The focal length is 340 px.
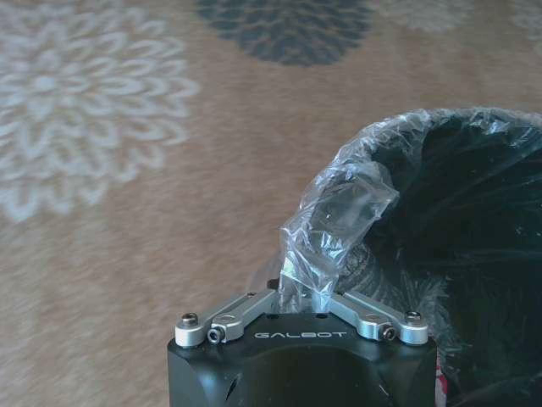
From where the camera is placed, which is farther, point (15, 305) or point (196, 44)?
point (196, 44)

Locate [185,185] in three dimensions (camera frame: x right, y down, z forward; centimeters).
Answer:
(-12.7, -3.4, 48.5)

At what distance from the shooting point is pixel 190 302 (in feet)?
1.40

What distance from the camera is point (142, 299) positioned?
1.361 feet

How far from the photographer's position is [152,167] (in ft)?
1.59

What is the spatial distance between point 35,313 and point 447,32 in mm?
921

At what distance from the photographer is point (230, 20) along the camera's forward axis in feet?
2.07

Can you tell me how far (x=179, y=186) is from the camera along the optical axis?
0.48m

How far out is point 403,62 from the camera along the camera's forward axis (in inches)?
26.75

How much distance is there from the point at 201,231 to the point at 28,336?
0.752ft

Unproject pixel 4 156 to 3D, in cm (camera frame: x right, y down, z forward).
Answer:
(-36.5, -7.1, 44.9)

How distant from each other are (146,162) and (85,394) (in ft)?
0.98

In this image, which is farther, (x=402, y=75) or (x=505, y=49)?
(x=505, y=49)

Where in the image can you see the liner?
[298, 289]

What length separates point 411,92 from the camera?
2.128 feet

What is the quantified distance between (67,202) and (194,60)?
0.32 m

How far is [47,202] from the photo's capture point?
1.434 feet

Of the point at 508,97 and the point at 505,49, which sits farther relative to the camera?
the point at 505,49
